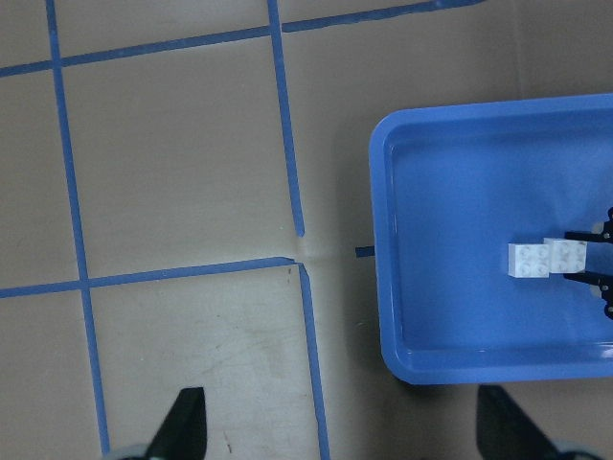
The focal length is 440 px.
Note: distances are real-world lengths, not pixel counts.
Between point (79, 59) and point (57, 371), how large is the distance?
1.127 ft

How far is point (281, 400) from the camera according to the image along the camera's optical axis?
18.70 inches

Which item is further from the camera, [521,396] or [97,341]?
[97,341]

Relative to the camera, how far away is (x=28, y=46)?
1.583 feet

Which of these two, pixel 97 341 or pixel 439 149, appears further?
pixel 97 341

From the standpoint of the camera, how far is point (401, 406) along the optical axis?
0.47 meters

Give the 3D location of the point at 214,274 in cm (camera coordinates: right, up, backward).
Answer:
(-10.4, -4.9, -47.6)

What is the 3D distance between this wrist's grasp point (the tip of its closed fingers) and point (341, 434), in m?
0.35

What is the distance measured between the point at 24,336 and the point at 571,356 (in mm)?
578

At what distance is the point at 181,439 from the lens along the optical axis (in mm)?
118

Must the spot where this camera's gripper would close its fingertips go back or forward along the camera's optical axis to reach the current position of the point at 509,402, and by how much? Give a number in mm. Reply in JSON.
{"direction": "back", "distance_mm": 30}

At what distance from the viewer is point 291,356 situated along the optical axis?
47.3cm

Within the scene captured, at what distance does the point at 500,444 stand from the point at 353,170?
357mm

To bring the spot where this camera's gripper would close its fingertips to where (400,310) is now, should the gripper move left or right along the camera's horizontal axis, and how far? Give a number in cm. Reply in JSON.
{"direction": "right", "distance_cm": 8.2}

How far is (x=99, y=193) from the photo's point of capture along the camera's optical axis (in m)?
0.48

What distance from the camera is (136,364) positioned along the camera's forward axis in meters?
0.48

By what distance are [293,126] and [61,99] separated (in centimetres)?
25.6

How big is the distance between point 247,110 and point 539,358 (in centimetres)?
38.7

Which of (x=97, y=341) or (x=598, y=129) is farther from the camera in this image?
(x=97, y=341)

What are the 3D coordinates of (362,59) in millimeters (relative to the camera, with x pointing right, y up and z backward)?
(54, 175, -458)

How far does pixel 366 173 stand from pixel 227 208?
151 millimetres

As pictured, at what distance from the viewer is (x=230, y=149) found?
18.53 inches

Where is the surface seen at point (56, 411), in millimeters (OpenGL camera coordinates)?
(-284, -204, -494)

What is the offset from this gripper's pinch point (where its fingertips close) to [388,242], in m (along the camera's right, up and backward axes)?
(0.063, 0.045, -0.267)

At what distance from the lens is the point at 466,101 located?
1.482ft
